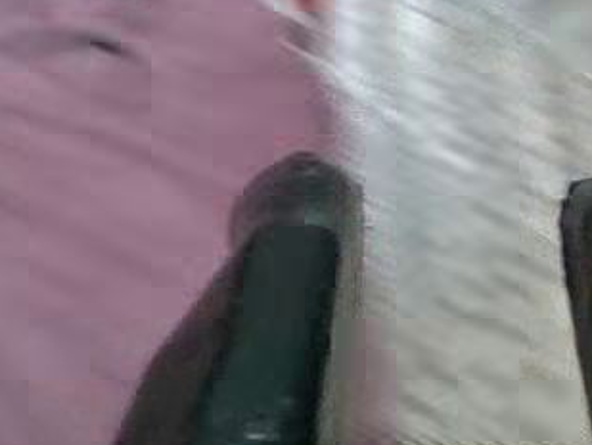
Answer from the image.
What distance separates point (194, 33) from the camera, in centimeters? About 28.0 cm from the camera.
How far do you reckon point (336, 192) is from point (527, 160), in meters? Looks like 0.220 m.
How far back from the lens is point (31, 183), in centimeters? It's 23.8 cm away.
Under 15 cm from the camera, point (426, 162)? No.
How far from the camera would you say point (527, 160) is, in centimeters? Looks like 28.9 cm.
